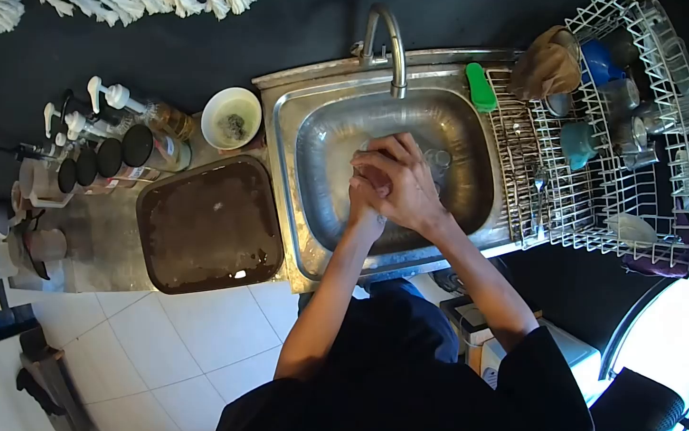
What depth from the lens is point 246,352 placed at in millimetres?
1410

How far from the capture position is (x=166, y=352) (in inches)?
56.68

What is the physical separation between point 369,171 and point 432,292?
1103 millimetres

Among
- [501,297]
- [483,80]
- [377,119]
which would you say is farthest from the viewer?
[377,119]

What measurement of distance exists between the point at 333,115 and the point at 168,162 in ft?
1.459

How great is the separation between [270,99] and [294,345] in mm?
540

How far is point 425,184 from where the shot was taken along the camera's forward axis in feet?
1.220

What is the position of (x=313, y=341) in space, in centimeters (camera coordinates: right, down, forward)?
(-4.0, 17.3, 37.1)

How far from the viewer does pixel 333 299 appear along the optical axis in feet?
1.265

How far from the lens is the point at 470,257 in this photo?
14.38 inches

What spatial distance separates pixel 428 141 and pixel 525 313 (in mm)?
580

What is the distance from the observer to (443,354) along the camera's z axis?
0.435 m

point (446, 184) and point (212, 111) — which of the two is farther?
point (446, 184)

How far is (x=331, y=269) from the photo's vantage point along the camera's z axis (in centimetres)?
39.5

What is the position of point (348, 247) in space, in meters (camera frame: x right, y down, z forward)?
(0.006, 0.044, 0.398)

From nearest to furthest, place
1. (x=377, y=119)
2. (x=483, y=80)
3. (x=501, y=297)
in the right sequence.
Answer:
(x=501, y=297)
(x=483, y=80)
(x=377, y=119)

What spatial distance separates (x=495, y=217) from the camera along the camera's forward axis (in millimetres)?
645

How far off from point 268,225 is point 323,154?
23.7 cm

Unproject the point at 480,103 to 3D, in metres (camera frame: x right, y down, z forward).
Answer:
(0.334, -0.263, 0.608)

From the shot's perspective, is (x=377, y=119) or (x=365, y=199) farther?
(x=377, y=119)

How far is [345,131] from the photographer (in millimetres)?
764

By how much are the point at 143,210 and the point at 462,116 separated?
2.967ft

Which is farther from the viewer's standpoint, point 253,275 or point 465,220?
point 465,220
